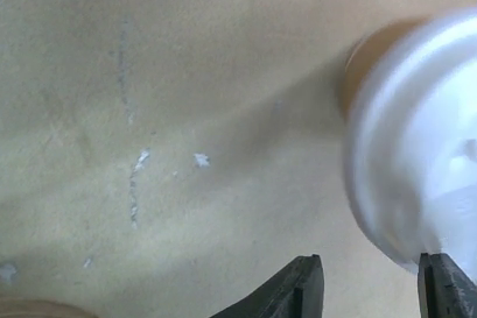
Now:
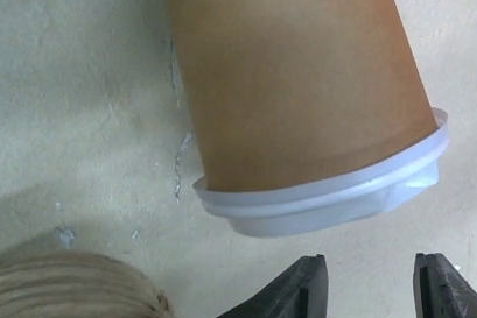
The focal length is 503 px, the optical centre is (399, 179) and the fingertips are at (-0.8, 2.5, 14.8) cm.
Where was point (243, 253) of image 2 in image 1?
[210, 272]
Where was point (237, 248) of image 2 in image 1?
[203, 268]
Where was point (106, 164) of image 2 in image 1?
[50, 190]
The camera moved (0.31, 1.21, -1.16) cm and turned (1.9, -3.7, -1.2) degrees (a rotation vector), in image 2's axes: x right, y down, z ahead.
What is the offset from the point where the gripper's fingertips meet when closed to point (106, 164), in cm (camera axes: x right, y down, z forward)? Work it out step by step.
In image 1: (50, 190)
Lens distortion: small
Corrected for the turn = (50, 190) rotated by (-1.9, 3.7, 1.2) degrees = (95, 199)
Disparity in y = 199 - 164 = 35 px
Pixels from centre = 199 - 179 = 20 px
Depth = (focal length * move down - pixels from centre * move ahead) / disparity = (503 * 1.21 - 20 * (-1.16)) / 35 = (608.63 - (-23.2)) / 35 = 631.83 / 35 = 18.1 cm
Right of the camera = (x - centre x) * depth / focal length = (106 - 399) * 18.1 / 503 = -10.5 cm
Down from the camera = (y - centre y) * depth / focal length = (164 - 179) * 18.1 / 503 = -0.5 cm
Offset = (right, down, depth) - fingertips = (-10.5, -0.5, 18.1) - (-0.8, 2.5, 14.8) = (-9.7, -3.0, 3.3) cm
Between the fingers? no
